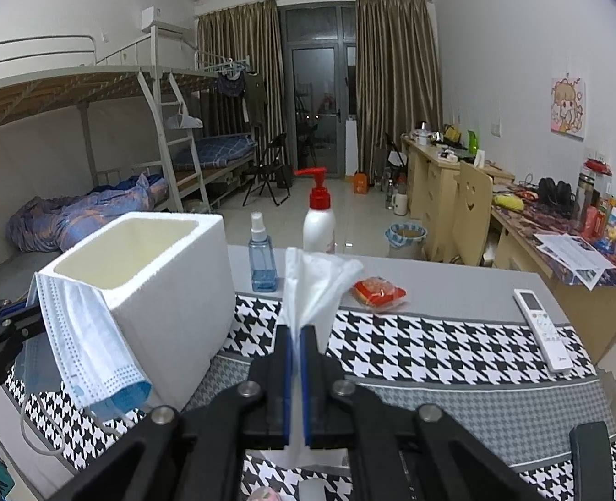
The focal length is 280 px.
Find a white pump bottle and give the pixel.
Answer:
(319, 219)

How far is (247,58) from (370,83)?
1657 millimetres

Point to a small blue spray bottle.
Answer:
(263, 261)

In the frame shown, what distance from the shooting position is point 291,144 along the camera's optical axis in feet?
12.501

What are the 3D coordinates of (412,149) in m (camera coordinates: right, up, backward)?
(1.043, 1.009, -2.535)

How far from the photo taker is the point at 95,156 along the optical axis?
200.1 cm

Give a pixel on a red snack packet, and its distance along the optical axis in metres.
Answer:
[379,293], 0.403 metres

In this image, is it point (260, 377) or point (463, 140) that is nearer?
point (260, 377)

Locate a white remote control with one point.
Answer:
(542, 325)

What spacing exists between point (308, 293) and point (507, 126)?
215.7 cm

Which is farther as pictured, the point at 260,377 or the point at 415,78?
the point at 415,78

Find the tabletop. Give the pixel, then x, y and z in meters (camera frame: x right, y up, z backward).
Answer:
(455,288), at (0.258, -0.064, -0.440)

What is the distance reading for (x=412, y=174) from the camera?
2.548 m

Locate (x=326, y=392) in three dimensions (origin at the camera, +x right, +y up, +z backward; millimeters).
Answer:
(6, -43, -78)

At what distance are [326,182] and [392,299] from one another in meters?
3.560

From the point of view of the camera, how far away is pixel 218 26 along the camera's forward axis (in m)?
2.950

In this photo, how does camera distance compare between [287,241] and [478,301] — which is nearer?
[478,301]

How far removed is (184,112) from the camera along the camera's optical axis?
1813mm

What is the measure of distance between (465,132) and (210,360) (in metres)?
2.972

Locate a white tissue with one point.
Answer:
[317, 279]

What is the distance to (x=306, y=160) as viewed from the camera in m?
3.963

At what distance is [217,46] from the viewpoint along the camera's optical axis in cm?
312.1

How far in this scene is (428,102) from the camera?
304.8 centimetres
